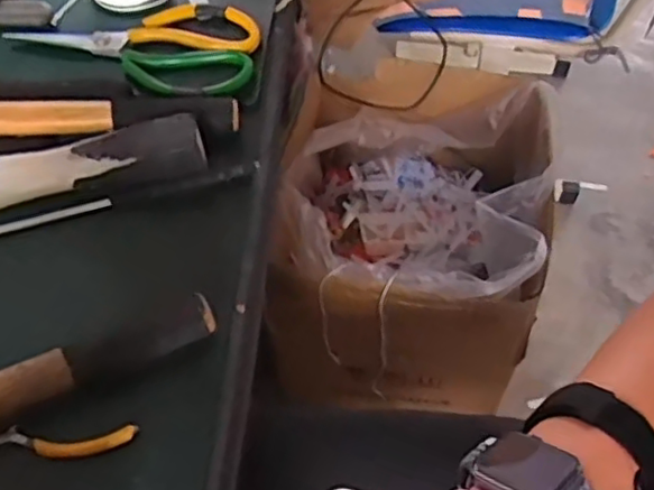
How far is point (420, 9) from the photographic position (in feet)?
3.603

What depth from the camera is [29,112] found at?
528mm

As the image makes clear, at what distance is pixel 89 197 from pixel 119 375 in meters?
0.138

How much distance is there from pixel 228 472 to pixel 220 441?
0.062ft

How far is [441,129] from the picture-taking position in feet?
3.512

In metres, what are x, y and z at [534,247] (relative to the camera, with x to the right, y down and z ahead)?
(0.238, 0.002, 0.793)

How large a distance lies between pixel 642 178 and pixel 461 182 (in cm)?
57.0

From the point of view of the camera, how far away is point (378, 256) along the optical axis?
3.512 ft

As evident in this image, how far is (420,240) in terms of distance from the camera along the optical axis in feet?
3.509

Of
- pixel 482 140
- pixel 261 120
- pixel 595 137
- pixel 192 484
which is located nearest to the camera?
pixel 192 484

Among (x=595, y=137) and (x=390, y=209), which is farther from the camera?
(x=595, y=137)

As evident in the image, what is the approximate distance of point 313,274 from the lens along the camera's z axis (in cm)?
85.3

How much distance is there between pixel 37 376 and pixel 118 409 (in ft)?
0.154

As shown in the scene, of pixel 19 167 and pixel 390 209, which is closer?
pixel 19 167

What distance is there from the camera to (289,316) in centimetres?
98.5

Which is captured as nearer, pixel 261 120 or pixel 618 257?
pixel 261 120

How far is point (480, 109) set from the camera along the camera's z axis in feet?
3.413

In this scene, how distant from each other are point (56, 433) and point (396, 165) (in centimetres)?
82.9

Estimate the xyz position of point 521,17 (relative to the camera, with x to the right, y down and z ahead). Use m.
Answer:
(0.307, -0.362, 1.099)

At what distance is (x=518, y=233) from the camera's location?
80.9 centimetres

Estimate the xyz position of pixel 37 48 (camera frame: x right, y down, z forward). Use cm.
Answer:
(-22.8, -15.6, 60.2)

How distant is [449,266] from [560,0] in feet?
1.514

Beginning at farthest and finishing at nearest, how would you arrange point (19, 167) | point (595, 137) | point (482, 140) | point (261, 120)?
point (595, 137)
point (482, 140)
point (261, 120)
point (19, 167)
